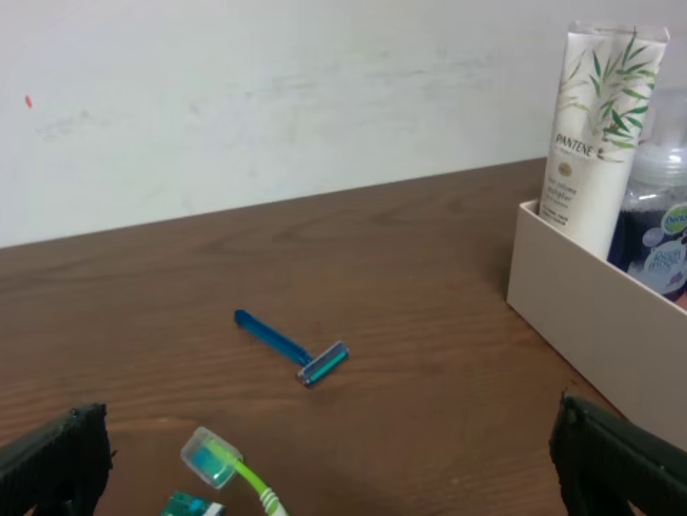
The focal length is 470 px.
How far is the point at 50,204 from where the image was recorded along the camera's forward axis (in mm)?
547

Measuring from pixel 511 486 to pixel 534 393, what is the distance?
7.4cm

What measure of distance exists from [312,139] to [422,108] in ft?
0.481

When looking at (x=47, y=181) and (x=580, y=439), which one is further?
(x=47, y=181)

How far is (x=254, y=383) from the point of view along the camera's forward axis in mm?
339

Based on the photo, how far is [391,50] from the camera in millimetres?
553

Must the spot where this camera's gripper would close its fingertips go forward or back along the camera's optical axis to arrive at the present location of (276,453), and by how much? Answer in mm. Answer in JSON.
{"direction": "forward", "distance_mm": 191}

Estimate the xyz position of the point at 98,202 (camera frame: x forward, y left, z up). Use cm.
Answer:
(56.0, 30.5, 6.8)

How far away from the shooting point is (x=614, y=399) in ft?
0.968

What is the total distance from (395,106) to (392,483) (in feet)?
1.492

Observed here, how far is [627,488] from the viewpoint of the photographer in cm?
6.7

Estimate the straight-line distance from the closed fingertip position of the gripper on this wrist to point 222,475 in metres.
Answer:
0.204

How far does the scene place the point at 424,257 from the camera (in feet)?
1.551

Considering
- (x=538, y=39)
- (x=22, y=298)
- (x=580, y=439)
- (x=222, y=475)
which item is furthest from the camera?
(x=538, y=39)

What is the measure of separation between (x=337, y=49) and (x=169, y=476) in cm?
46.7

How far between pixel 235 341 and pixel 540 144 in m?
0.516

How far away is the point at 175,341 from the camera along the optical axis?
0.385 m

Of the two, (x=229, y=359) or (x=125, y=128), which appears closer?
(x=229, y=359)

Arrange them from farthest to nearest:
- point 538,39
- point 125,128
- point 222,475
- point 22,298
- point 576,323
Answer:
point 538,39, point 125,128, point 22,298, point 576,323, point 222,475

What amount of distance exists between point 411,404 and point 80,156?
468mm

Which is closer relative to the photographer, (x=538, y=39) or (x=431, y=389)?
(x=431, y=389)

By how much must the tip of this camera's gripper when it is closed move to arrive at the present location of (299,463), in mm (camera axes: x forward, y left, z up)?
(185, 21, -91)

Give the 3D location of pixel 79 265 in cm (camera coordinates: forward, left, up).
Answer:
(50.6, 29.7, -0.9)

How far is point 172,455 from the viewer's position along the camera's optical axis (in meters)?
0.289

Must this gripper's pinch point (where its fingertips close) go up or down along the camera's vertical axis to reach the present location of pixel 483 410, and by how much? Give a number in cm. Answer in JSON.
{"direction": "down", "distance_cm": 6.5}

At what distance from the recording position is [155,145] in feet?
1.780

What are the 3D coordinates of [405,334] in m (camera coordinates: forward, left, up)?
(0.374, -0.049, -0.061)
